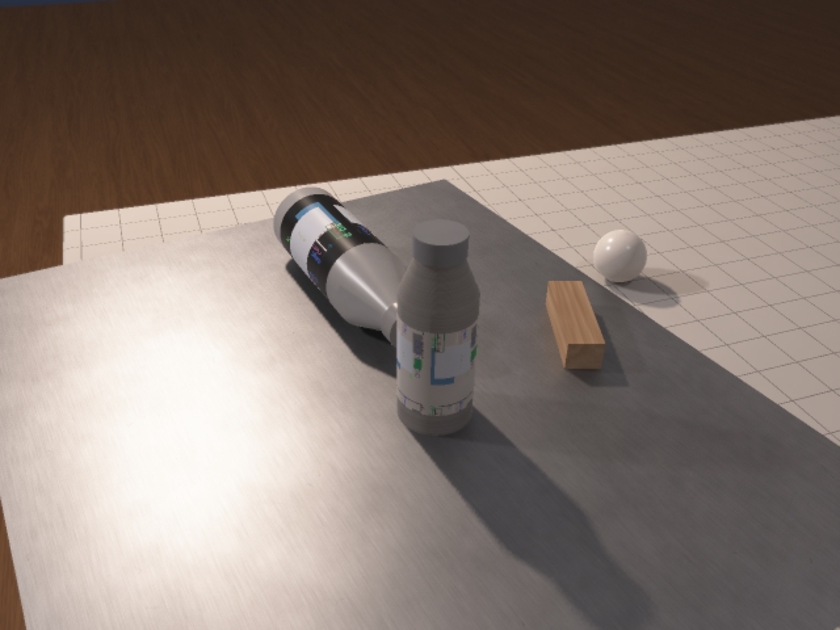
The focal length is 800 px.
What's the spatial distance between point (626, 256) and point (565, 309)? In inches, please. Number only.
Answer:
3.2
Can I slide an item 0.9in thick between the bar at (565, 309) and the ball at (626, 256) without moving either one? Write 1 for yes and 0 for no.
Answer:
1
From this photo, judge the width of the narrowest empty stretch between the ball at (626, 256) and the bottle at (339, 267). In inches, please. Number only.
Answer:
5.9
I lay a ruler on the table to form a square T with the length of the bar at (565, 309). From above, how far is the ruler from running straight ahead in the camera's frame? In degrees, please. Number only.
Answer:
89
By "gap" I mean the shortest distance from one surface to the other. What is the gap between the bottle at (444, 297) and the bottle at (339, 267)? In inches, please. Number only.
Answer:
0.9
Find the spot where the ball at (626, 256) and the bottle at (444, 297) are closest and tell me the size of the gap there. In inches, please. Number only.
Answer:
6.9
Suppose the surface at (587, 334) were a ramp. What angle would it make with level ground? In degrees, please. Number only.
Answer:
0
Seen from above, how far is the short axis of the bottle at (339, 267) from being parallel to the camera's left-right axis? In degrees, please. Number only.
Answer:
29
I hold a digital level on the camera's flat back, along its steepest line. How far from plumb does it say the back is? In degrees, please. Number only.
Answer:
33
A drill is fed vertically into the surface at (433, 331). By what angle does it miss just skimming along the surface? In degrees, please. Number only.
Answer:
1
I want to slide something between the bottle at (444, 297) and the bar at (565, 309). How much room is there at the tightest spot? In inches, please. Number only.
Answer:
2.9
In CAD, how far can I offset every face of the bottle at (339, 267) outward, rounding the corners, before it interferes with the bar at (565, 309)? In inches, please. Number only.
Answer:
3.5
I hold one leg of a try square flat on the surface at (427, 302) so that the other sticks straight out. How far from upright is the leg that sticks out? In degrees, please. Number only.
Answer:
67
